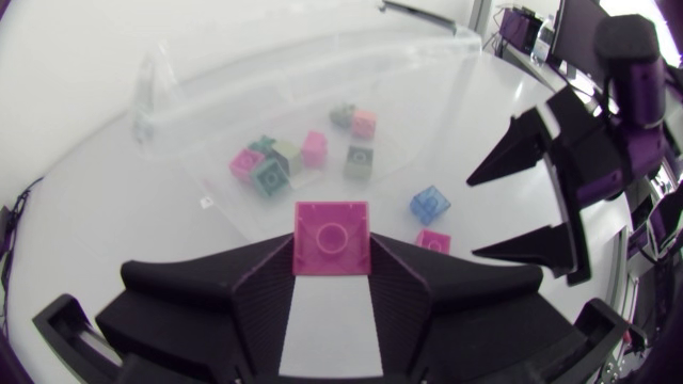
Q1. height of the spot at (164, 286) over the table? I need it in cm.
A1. ~17.7 centimetres.

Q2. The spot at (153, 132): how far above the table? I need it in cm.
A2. ~17.2 centimetres.

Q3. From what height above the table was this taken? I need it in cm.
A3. ~21.9 centimetres.

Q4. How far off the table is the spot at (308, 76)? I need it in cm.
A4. ~17.1 centimetres.

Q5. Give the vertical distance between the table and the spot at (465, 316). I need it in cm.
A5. ~17.4 centimetres.

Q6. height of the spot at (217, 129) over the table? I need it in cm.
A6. ~16.5 centimetres.

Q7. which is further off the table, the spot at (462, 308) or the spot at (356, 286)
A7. The spot at (462, 308).

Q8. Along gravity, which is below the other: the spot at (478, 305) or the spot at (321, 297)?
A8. The spot at (321, 297).

